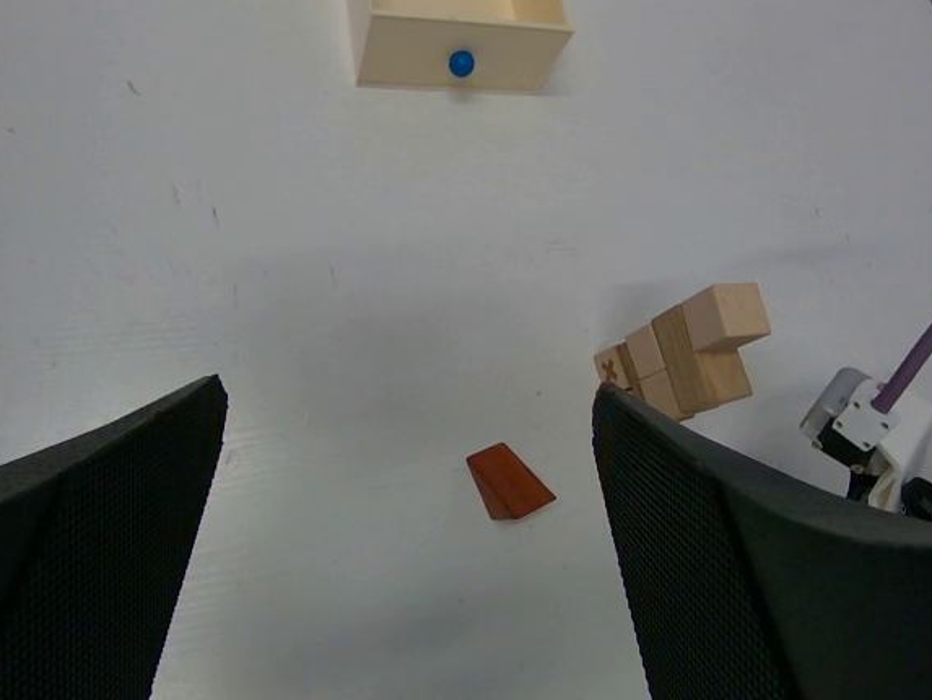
Q1. I'm curious how wide the reddish-brown block is. (in centimetres)
A1. Probably around 3 centimetres.

Q2. Give me the depth of the reddish-brown block. (in centimetres)
A2. It's 39 centimetres away.

